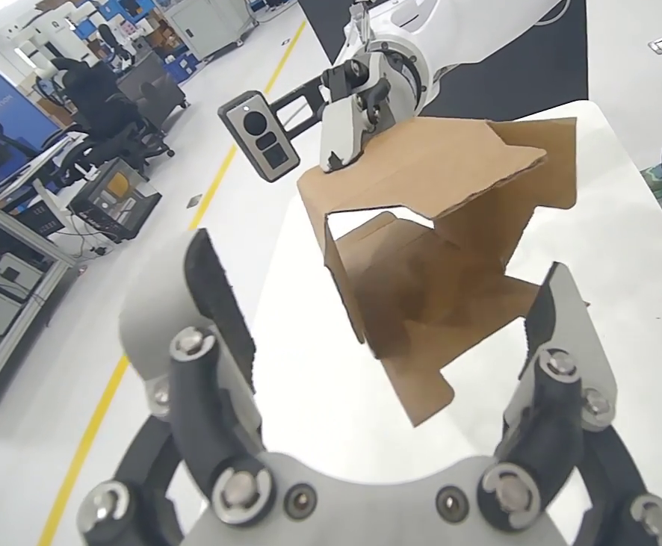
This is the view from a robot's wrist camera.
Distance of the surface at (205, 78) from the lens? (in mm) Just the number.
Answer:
4956
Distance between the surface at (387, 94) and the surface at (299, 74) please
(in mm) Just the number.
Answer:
3490
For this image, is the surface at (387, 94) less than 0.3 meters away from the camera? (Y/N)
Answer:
Y
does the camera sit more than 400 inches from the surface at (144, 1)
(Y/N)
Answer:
N
